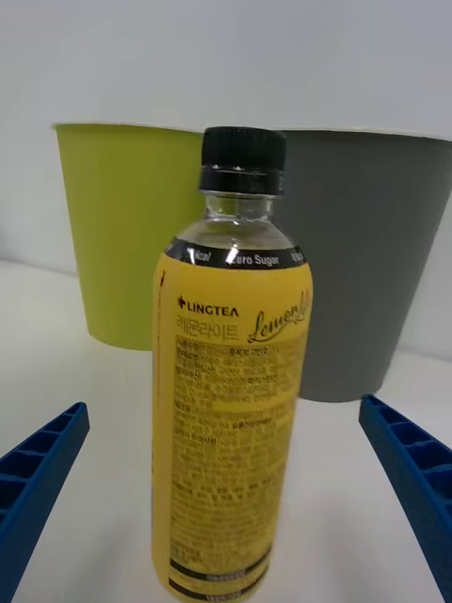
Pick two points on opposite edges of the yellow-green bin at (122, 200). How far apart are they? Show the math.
True span ≈ 22.5 cm
Edge pixels: (127, 125), (134, 348)
Span in pixels = √((134 - 127)² + (348 - 125)²) = 223 px
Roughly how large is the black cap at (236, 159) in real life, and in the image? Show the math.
True span ≈ 2.9 cm
Edge pixels: (202, 158), (284, 162)
Span in pixels = √((284 - 202)² + (162 - 158)²) = 82 px
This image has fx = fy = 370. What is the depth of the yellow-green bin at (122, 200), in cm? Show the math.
Depth = focal length × true span / span in pixels = 370 × 22.5 / 223 = 37.3 cm
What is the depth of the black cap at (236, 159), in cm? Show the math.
Depth = focal length × true span / span in pixels = 370 × 2.9 / 82 = 13.1 cm
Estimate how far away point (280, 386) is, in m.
0.14
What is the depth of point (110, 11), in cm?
47.6
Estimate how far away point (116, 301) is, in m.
0.39
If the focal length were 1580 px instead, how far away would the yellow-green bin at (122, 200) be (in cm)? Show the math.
Depth = focal length × true span / span in pixels = 1580 × 22.5 / 223 = 159.4 cm
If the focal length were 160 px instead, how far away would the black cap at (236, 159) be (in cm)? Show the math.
Depth = focal length × true span / span in pixels = 160 × 2.9 / 82 = 5.7 cm
